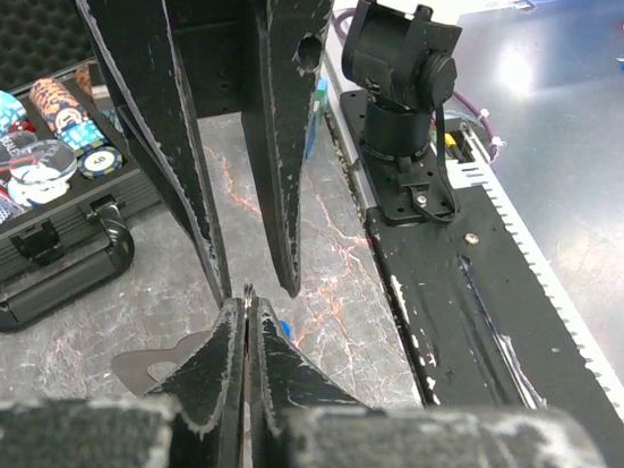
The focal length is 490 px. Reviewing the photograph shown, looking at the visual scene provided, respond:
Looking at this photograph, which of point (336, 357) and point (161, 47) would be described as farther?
point (336, 357)

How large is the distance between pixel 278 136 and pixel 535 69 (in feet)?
1.82

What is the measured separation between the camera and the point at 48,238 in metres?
0.38

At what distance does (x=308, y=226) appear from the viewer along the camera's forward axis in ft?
1.48

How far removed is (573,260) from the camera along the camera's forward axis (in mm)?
425

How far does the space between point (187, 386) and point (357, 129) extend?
46.4cm

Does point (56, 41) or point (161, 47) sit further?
point (56, 41)

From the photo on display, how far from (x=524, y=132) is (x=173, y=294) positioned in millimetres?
388

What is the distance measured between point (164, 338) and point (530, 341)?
274 mm

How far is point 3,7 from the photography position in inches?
20.18

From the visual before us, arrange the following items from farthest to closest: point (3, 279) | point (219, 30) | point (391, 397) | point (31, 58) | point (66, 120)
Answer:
point (31, 58) → point (66, 120) → point (3, 279) → point (391, 397) → point (219, 30)

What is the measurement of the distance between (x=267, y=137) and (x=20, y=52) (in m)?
0.52

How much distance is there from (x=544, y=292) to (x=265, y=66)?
0.34 m

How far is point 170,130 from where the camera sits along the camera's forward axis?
13.1 cm

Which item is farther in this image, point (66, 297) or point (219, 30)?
point (66, 297)

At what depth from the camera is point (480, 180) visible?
0.49m

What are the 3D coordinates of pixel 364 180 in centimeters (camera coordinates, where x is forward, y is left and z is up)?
(48.6, -4.9, 5.1)

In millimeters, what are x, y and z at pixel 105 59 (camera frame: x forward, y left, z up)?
(121, 53, 45)

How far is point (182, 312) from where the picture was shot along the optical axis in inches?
15.29

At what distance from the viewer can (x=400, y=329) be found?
0.39 metres

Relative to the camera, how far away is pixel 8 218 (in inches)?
15.61

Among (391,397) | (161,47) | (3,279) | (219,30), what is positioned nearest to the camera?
(161,47)

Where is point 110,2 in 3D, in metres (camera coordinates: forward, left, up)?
(0.111, 0.047, 0.054)
